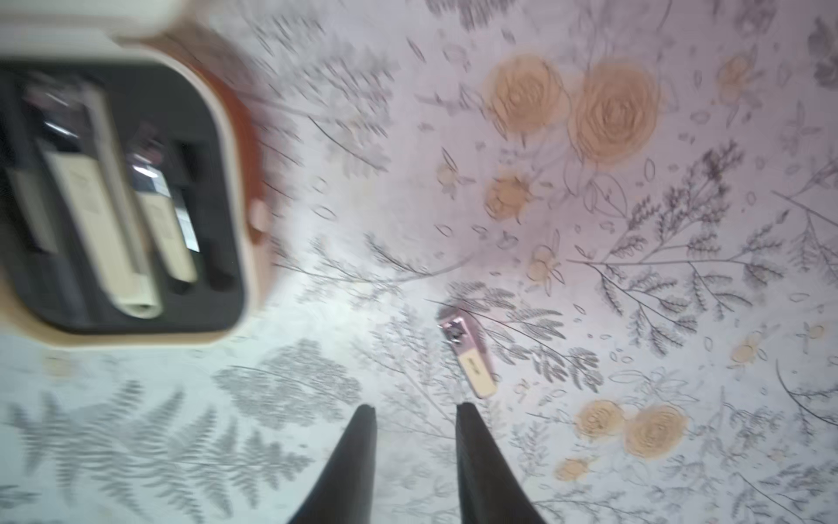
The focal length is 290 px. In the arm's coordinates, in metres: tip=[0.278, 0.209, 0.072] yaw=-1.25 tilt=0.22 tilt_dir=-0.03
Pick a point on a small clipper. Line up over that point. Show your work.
Small clipper: at (461, 335)
Spot straight below the gripper: (407, 330)
Offset right in the picture ≈ 0.027 m
Offset up in the picture ≈ 0.001 m
Picture right, in the arm's axes = (cos(yaw), sin(yaw)) = (cos(-1.25), sin(-1.25)) = (0.315, -0.949)
Picture up, in the arm's axes = (-sin(yaw), cos(yaw)) = (0.949, 0.315)
Move = offset right * picture right + offset up * picture up = 0.027 * (0.315, -0.949) + 0.001 * (0.949, 0.315) = (0.009, -0.025) m
Target = tip + move = (0.278, 0.209) + (0.009, -0.025) = (0.287, 0.184) m
Distance to move = sqrt(0.009^2 + (-0.025)^2) = 0.027 m
Already lined up (within 0.02 m)? 0.027 >= 0.02, so no
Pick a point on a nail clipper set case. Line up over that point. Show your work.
Nail clipper set case: at (135, 241)
Spot straight below the gripper: (407, 330)
Offset right in the picture ≈ -0.113 m
Offset up in the picture ≈ 0.048 m
Picture right, in the arm's axes = (cos(yaw), sin(yaw)) = (cos(-1.25), sin(-1.25)) = (0.315, -0.949)
Picture up, in the arm's axes = (-sin(yaw), cos(yaw)) = (0.949, 0.315)
Move = offset right * picture right + offset up * picture up = -0.113 * (0.315, -0.949) + 0.048 * (0.949, 0.315) = (0.010, 0.122) m
Target = tip + move = (0.278, 0.209) + (0.010, 0.122) = (0.288, 0.331) m
Distance to move = sqrt(0.010^2 + 0.122^2) = 0.122 m
Already lined up (within 0.02 m)? 0.122 >= 0.02, so no
